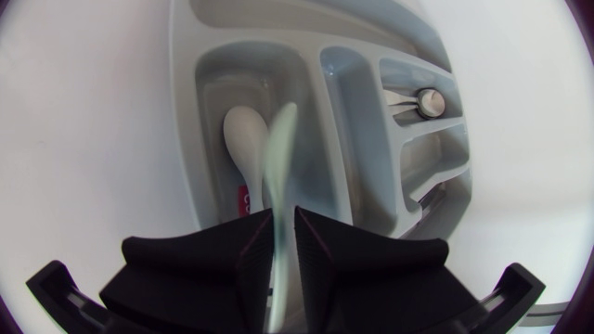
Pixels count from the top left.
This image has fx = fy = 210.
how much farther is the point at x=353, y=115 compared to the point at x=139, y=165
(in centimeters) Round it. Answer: 5 cm.
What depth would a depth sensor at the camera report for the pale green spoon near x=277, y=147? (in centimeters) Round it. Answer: 11 cm.
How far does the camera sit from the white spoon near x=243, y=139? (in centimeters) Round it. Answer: 11 cm.
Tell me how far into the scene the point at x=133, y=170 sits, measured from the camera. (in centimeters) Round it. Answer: 9 cm.
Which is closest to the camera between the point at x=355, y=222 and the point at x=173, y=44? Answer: The point at x=173, y=44.
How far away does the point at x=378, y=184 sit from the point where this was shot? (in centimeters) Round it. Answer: 14 cm.
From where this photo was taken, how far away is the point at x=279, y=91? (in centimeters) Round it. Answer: 12 cm.
